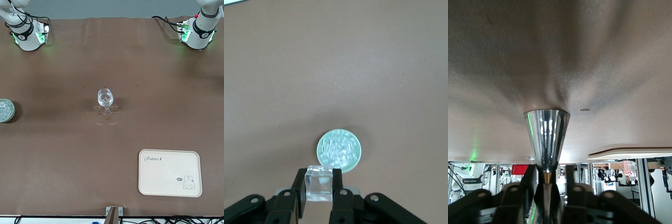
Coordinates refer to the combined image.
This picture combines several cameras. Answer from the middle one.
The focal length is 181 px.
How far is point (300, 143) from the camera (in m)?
0.59
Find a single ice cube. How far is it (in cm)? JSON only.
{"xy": [319, 184], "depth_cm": 14.9}
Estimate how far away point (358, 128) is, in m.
0.58
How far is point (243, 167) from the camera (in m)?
0.60
